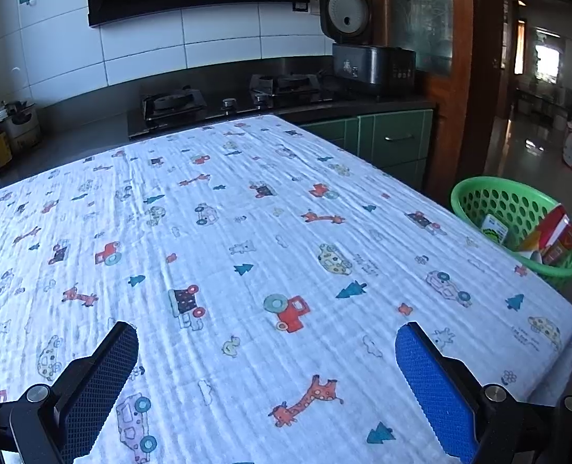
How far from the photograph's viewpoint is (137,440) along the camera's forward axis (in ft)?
0.536

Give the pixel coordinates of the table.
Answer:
(244, 222)

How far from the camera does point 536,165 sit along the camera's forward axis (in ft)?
8.368

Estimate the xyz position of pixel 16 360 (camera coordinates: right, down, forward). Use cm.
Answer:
(-24.5, 11.9, 19.9)

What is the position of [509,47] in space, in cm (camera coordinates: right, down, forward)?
(355.2, -288.2, 350.3)

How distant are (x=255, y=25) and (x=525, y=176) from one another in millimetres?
2620

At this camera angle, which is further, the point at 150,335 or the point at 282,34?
the point at 282,34

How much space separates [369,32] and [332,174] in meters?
1.094

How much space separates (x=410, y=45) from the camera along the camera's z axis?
1.182 metres

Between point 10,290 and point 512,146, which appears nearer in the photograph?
point 10,290

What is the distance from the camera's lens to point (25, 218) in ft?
1.349

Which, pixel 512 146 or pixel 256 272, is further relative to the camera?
pixel 512 146

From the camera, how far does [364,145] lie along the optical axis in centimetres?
104.6

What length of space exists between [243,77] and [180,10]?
0.401 meters

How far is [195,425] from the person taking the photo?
17.7 centimetres

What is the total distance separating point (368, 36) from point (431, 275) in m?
1.288

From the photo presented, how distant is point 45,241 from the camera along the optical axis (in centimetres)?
35.6

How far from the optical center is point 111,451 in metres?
0.153
